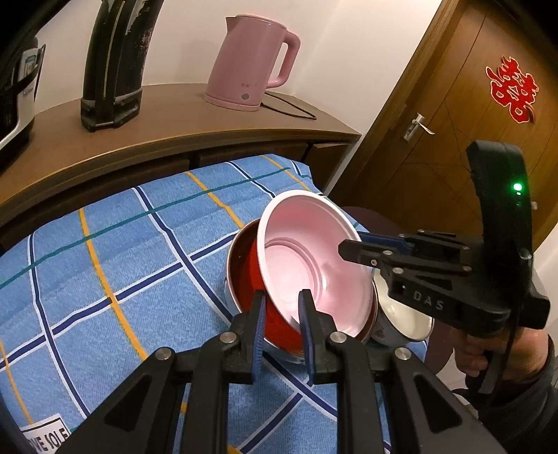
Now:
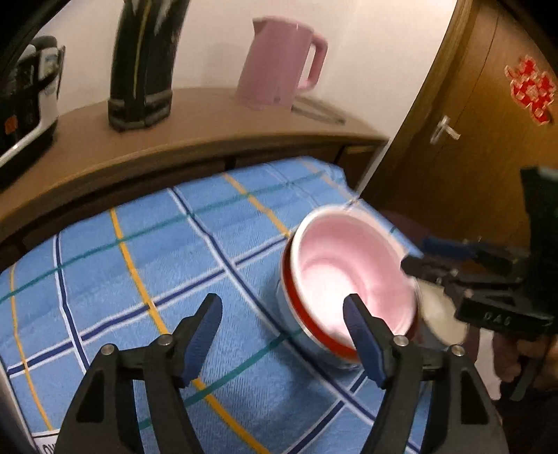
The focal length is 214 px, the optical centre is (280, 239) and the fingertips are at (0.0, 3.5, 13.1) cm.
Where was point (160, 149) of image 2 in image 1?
[127, 148]
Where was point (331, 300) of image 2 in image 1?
[288, 287]
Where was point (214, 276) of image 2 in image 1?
[171, 270]
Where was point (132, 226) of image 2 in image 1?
[98, 224]
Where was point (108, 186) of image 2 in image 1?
[77, 186]
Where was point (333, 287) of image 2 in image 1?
[290, 272]
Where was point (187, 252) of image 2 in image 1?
[146, 247]
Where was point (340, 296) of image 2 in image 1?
[297, 282]
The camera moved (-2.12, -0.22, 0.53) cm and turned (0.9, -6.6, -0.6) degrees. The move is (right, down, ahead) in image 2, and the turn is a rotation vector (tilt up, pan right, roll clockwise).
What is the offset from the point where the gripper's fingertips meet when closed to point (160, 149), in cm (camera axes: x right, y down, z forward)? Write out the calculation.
Match in image 1: (127, 148)
Lens distortion: too large to triangulate
Estimated depth ≈ 21.5 cm
Right of the camera ≈ -14.8 cm
Down from the camera ≈ -11.1 cm
From the fingertips = (right, down, depth) - fingertips = (-14.8, -11.1, 21.5) - (0.0, 3.5, 13.1) = (-14.8, -14.6, 8.4) cm
Would closing now pinch that exact spot? no
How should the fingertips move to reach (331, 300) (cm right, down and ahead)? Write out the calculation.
Match in image 1: (288, 287)
Lens distortion: too large to triangulate
Estimated depth ≈ 18.8 cm
Right of the camera ≈ 4.6 cm
Down from the camera ≈ 5.6 cm
From the fingertips = (right, down, depth) - fingertips = (4.6, 5.6, 18.8) - (0.0, 3.5, 13.1) = (4.6, 2.1, 5.7) cm
Would closing now pinch that exact spot? no
